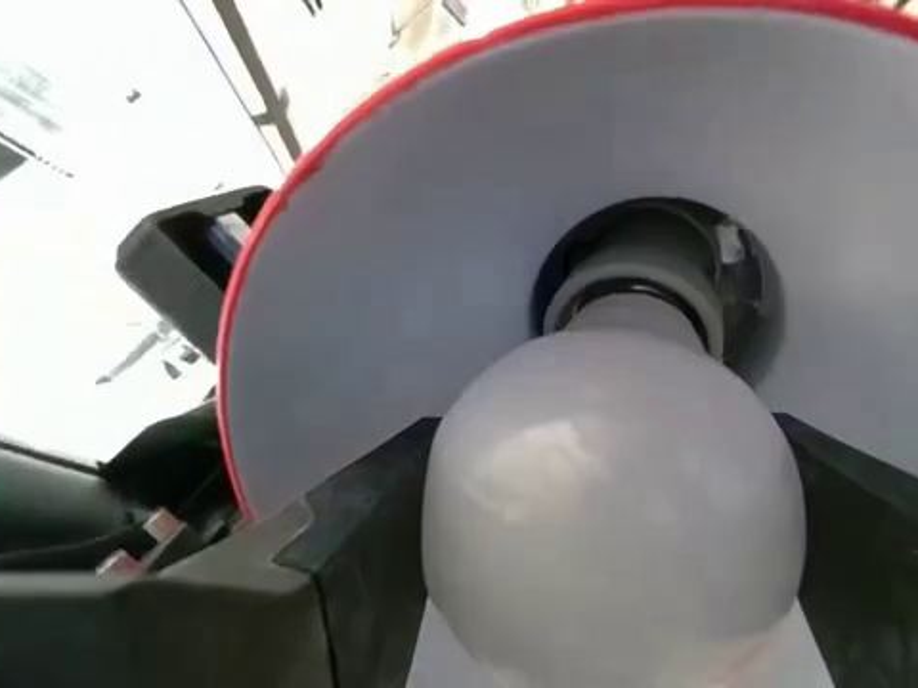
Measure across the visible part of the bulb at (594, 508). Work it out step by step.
Real span ≈ 5.1 cm
Endpoints: (425, 508), (802, 508)
Apparent span = 802 − 425 = 377 px
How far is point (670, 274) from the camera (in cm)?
11.4
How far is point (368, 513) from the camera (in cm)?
6.9
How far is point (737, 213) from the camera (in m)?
0.12
